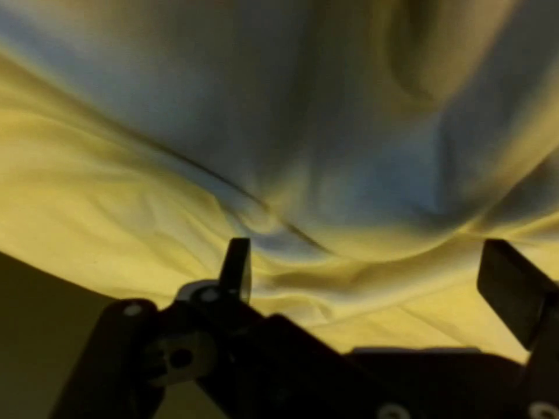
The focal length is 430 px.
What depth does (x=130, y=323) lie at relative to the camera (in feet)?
0.34

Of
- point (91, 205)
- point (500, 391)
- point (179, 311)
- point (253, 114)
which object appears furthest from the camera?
point (91, 205)

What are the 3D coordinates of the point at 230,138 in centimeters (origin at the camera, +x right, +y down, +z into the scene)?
(-2.0, -2.8, 17.2)

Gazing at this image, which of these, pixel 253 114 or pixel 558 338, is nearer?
pixel 558 338

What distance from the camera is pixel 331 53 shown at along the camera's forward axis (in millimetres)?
137

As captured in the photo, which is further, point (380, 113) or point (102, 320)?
point (380, 113)

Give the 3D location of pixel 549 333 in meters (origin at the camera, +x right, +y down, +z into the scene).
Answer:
(0.059, 0.027, 0.092)

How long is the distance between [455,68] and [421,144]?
2.8 centimetres

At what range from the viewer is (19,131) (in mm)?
204

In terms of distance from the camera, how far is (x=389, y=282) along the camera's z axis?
205 mm

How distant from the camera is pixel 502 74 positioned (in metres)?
0.13

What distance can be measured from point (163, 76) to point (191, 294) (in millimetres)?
82

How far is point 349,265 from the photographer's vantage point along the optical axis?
0.21m

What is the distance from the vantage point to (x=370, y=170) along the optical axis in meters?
0.16

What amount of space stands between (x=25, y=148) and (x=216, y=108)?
0.11 metres

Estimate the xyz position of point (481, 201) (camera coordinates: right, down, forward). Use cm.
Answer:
(7.3, -0.3, 15.4)

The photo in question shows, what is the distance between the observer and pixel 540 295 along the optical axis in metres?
0.12

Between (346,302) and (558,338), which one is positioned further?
(346,302)

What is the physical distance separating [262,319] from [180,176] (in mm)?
111

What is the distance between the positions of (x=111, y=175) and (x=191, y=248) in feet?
0.18

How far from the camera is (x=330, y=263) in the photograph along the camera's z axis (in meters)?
0.21

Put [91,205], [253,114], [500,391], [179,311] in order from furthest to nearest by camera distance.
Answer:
1. [91,205]
2. [253,114]
3. [179,311]
4. [500,391]
